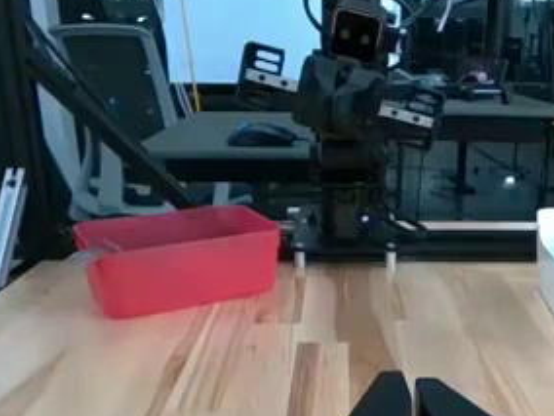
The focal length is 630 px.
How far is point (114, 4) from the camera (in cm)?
329.2
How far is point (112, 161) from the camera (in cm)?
227.2
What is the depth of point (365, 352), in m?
0.541
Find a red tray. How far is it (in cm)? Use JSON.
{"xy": [186, 258], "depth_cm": 59.9}
